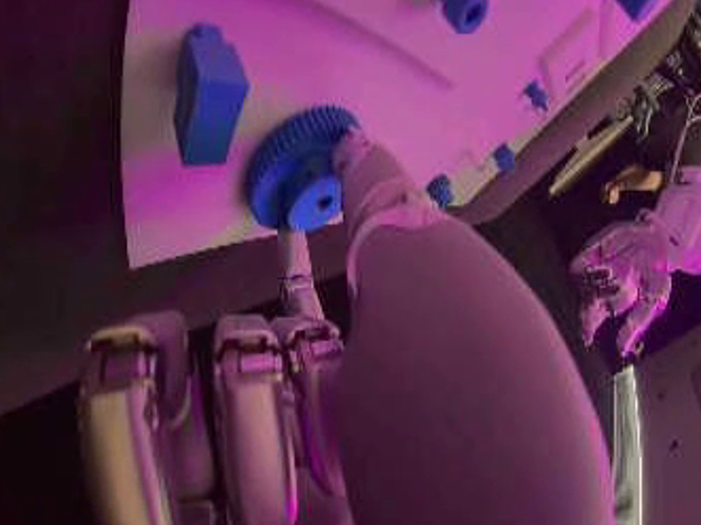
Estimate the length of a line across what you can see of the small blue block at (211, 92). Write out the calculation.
Real size ≈ 3.0 cm
Edge pixels: (206, 163), (217, 28)
Apparent size = √((217 − 206)² + (163 − 28)²) = 135 px
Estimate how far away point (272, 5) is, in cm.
6.3
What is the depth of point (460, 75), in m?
0.132
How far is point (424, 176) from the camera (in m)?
0.231
